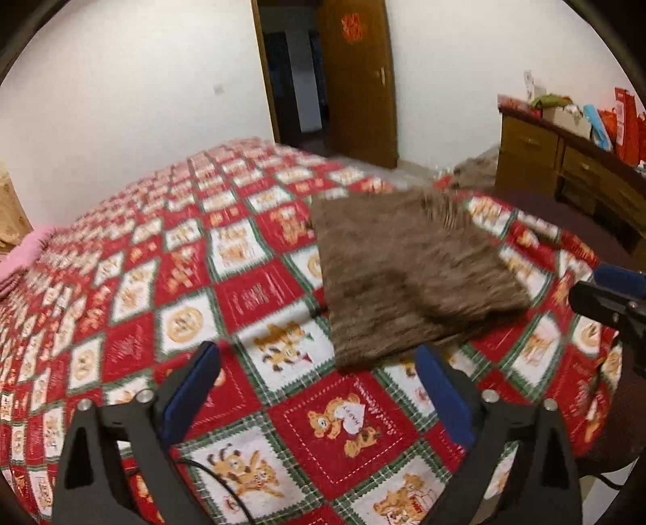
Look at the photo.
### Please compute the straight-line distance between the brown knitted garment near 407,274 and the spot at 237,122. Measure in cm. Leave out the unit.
233.4

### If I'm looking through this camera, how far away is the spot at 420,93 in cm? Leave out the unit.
149.1

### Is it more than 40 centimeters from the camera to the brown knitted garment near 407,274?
no

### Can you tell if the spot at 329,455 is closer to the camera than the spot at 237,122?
yes

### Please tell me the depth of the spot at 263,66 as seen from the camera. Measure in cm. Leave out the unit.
167.2

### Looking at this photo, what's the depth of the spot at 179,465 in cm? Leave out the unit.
14.2

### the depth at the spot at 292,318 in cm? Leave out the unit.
23.9

